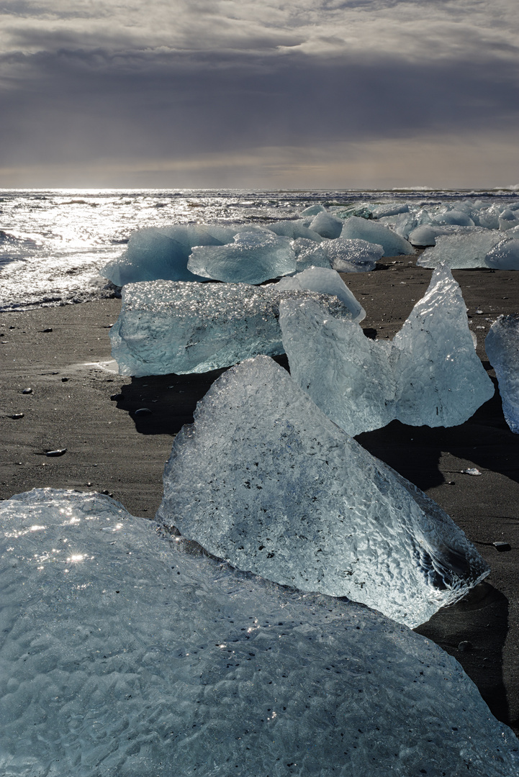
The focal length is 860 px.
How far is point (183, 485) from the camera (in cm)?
222.0
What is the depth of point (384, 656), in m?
1.625
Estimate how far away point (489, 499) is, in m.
2.550
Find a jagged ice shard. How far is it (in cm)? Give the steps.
Location: (309, 501)
Opposite edges: (185, 426), (462, 594)
Size in pixels = sqrt((462 - 185)^2 + (594 - 426)^2) = 324 px
Real size ≈ 80.0 cm
Distance from the camera = focal length * real size / size in pixels = 860 * 80.0 / 324 = 212.3 cm
